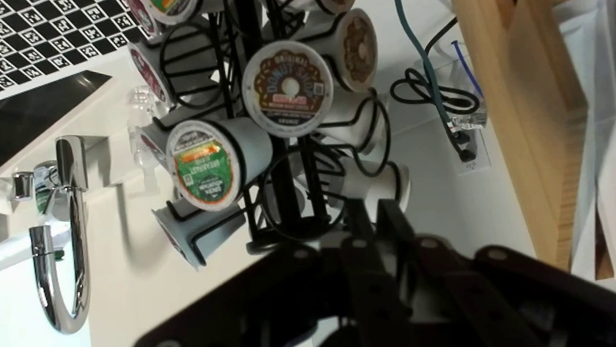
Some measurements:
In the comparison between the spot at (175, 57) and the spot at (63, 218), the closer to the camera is the spot at (175, 57).
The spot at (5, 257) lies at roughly 1.184 m from the camera.
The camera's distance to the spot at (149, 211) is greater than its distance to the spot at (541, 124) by 0.589 m.
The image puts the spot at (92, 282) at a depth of 0.879 m.
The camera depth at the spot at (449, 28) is 0.718 m.
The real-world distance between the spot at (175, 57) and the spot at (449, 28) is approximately 0.593 m.
